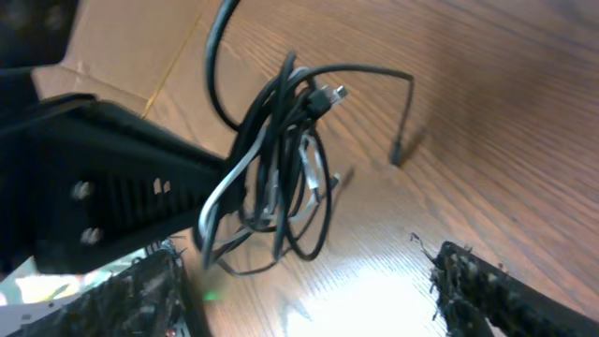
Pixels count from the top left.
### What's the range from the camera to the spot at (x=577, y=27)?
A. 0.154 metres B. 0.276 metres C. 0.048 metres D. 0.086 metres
B. 0.276 metres

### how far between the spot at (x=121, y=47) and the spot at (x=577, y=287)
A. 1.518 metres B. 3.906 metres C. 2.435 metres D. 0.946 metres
D. 0.946 metres

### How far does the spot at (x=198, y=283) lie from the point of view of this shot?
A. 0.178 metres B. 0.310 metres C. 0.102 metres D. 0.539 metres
D. 0.539 metres

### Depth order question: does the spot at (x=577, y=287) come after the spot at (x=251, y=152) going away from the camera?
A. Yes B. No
A. Yes

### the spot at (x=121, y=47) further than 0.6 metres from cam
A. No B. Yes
B. Yes

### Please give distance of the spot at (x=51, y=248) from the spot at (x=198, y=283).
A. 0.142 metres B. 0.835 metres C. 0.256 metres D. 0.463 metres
D. 0.463 metres

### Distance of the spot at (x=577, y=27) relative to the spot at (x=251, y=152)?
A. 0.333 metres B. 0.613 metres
A. 0.333 metres

